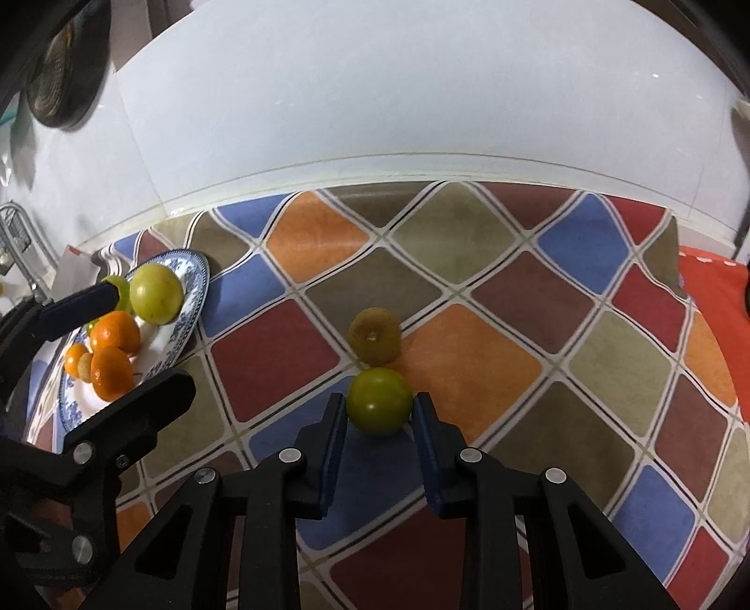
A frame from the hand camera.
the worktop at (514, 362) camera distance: 14.1cm.
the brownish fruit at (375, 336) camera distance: 13.7cm.
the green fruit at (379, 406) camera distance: 10.8cm.
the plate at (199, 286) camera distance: 19.9cm.
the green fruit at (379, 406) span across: 2.6cm.
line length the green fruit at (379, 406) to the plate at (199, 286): 18.1cm.
